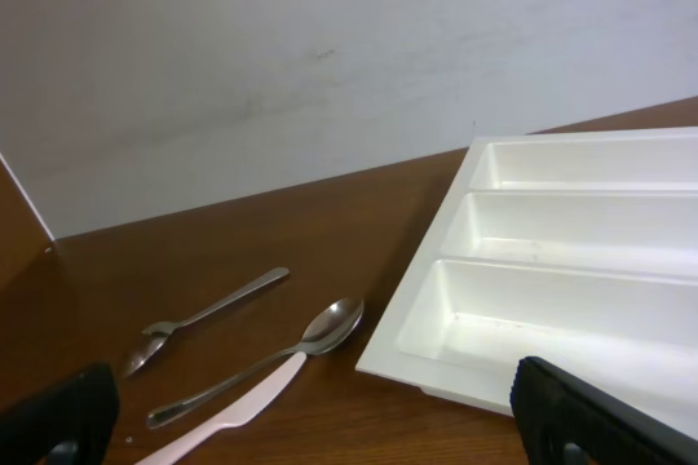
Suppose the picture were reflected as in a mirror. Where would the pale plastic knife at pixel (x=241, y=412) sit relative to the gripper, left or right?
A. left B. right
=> B. right
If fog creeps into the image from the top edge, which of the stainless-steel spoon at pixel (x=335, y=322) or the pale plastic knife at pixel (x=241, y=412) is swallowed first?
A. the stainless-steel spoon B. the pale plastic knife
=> A. the stainless-steel spoon
